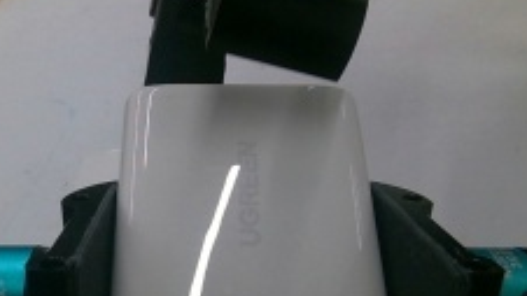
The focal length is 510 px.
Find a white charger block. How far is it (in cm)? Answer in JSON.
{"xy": [248, 257], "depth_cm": 7.8}
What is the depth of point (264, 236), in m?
0.079
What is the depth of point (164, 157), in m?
0.086
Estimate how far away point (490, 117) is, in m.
0.258
